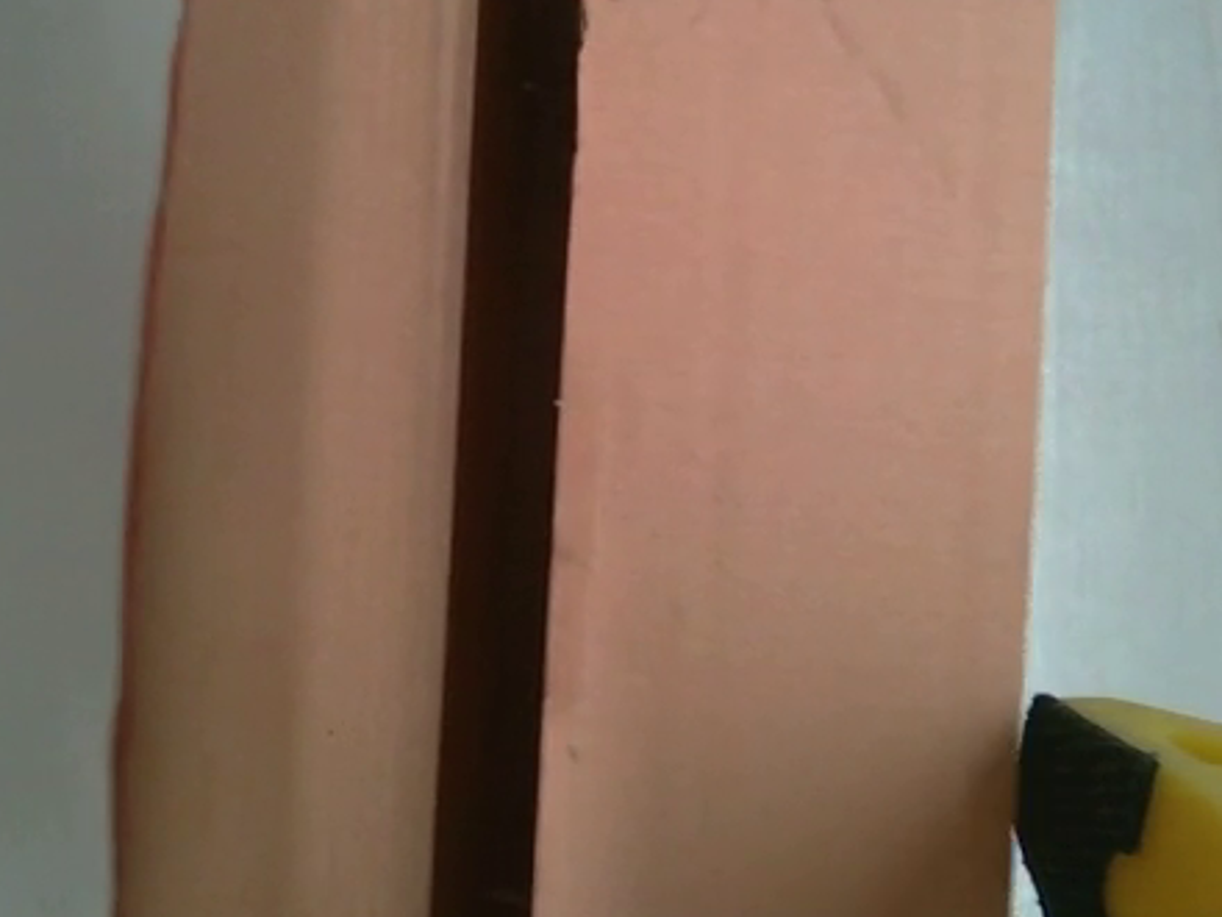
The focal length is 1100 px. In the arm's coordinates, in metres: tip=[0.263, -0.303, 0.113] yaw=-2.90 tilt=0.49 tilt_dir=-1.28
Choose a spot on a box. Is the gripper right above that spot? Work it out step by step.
Box: at (812, 382)
Spot straight below the gripper: (497, 758)
Offset right in the image ≈ 0.026 m
Offset up in the image ≈ 0.032 m
Image right, in the arm's axes = (cos(yaw), sin(yaw)) = (cos(-2.90), sin(-2.90)) = (-0.971, -0.239)
Image up, in the arm's axes = (-sin(yaw), cos(yaw)) = (0.239, -0.971)
Move = offset right · image right + offset up · image up = 0.026 · (-0.971, -0.239) + 0.032 · (0.239, -0.971) = (-0.018, -0.037) m
Goal = tip + move = (0.263, -0.303) + (-0.018, -0.037) = (0.245, -0.340) m
Length of the move = √((-0.018)² + (-0.037)²) = 0.041 m
Lined up (within 0.02 m)? 0.041 ≥ 0.02, so no
